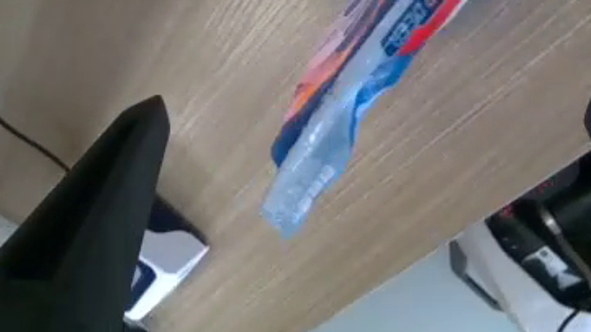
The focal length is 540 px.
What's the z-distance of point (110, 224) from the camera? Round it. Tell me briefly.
Approximately 4 inches.
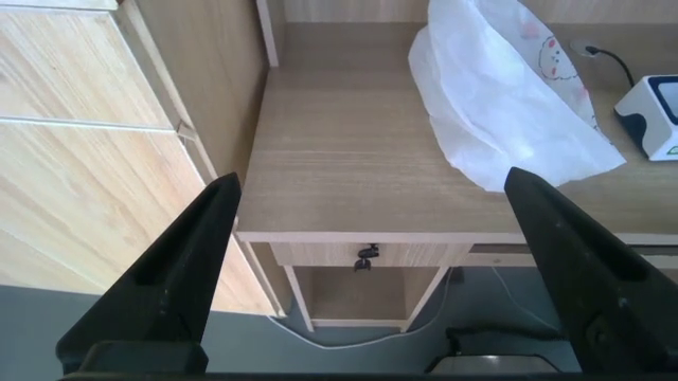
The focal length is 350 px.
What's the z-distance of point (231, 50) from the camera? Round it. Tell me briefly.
Approximately 19 inches.
